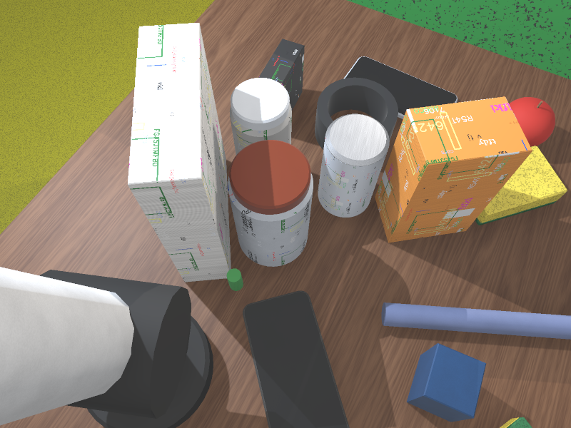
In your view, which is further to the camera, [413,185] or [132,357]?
[413,185]

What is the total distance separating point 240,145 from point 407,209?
0.19 m

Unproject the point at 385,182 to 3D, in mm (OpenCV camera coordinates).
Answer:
(114, -36, 522)

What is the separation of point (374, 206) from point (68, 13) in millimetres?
1531

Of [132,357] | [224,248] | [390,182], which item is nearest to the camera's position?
[132,357]

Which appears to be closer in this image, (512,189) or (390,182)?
(390,182)

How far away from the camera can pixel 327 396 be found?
458mm

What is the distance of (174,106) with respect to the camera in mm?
361

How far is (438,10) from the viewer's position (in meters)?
0.84

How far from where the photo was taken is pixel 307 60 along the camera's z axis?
680 mm

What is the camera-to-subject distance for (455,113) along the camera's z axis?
1.384ft

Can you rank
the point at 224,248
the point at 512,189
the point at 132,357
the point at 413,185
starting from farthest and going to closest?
1. the point at 512,189
2. the point at 224,248
3. the point at 413,185
4. the point at 132,357

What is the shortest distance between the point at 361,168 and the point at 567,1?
0.54 metres

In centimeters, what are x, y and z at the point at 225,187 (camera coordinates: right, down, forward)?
(-7.2, -3.2, 54.2)

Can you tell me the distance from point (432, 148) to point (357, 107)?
0.813 ft

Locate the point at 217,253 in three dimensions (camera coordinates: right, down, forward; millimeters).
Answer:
(-68, 40, 456)

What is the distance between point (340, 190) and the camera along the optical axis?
0.50 m

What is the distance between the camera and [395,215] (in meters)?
0.50

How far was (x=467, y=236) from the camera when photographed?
549 mm

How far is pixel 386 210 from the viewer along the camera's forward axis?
53.2cm

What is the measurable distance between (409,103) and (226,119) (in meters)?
0.26

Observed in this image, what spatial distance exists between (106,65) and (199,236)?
1.29 m

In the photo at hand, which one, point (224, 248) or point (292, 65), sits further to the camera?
point (292, 65)
